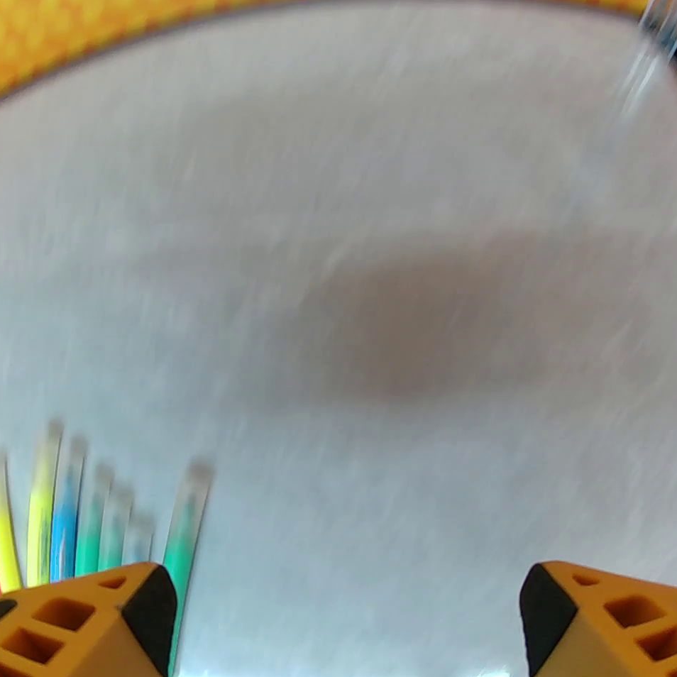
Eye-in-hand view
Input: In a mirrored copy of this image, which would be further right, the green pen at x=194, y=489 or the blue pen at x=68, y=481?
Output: The blue pen
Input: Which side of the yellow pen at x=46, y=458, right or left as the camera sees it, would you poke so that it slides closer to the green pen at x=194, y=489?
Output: Left
